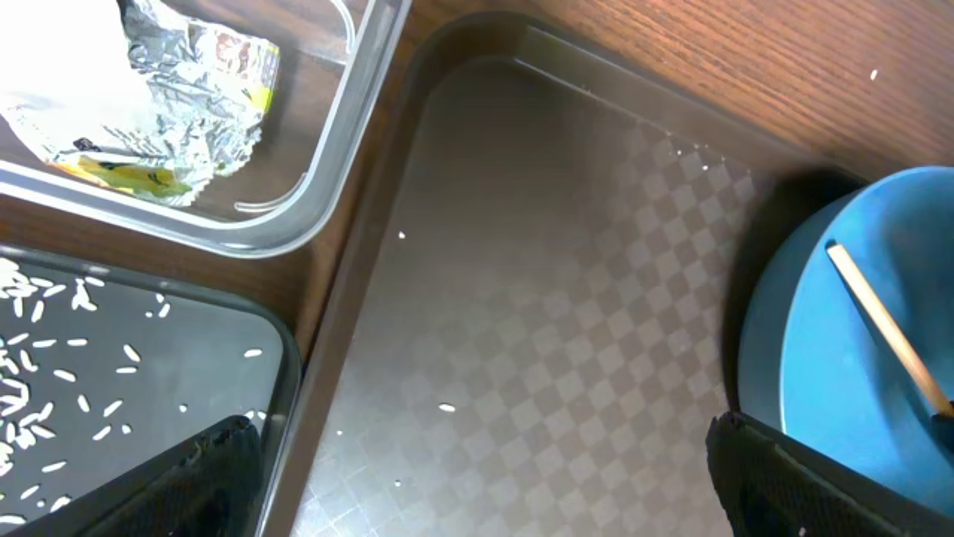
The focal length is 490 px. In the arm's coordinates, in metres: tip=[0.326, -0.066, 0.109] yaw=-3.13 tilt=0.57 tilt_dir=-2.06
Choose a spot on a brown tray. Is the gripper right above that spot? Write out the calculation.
Brown tray: pixel (571, 191)
Where the gripper would land: (397, 358)
Offset right in the image ~ 0.081 m
Offset up in the image ~ 0.076 m
Image right, in the arm's axes = (cos(yaw), sin(yaw)) = (cos(-3.13), sin(-3.13)) = (-1.000, -0.012)
Image up, in the arm's axes = (-sin(yaw), cos(yaw)) = (0.012, -1.000)
Move = offset right * image right + offset up * image up = 0.081 * (-1.000, -0.012) + 0.076 * (0.012, -1.000) = (-0.080, -0.077) m
New position = tip + move = (0.326, -0.066) + (-0.080, -0.077) = (0.246, -0.143) m
Length of the move = sqrt((-0.080)**2 + (-0.077)**2) = 0.111 m
Lined up (within 0.02 m)? 0.111 >= 0.02, so no
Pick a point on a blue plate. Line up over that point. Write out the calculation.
Blue plate: pixel (826, 387)
Where the gripper would land: (397, 358)
Offset right in the image ~ 0.237 m
Offset up in the image ~ -0.023 m
Image right, in the arm's axes = (cos(yaw), sin(yaw)) = (cos(-3.13), sin(-3.13)) = (-1.000, -0.012)
Image up, in the arm's axes = (-sin(yaw), cos(yaw)) = (0.012, -1.000)
Move = offset right * image right + offset up * image up = 0.237 * (-1.000, -0.012) + (-0.023) * (0.012, -1.000) = (-0.237, 0.020) m
New position = tip + move = (0.326, -0.066) + (-0.237, 0.020) = (0.089, -0.046) m
Length of the move = sqrt((-0.237)**2 + 0.020**2) = 0.238 m
Lined up before the move (within 0.02 m)? 0.238 >= 0.02, so no
